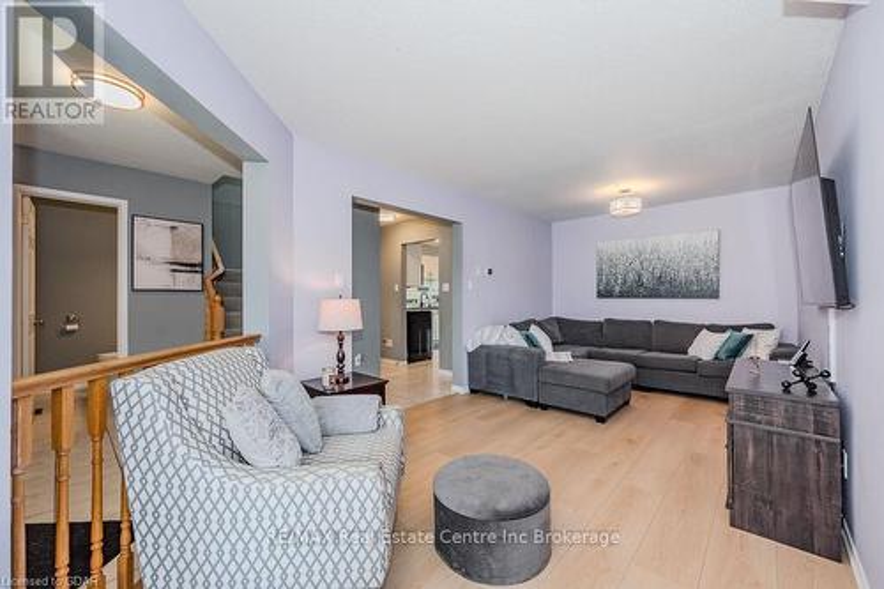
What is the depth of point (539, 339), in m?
4.531
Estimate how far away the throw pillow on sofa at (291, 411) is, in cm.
173.2
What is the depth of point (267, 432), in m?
1.450
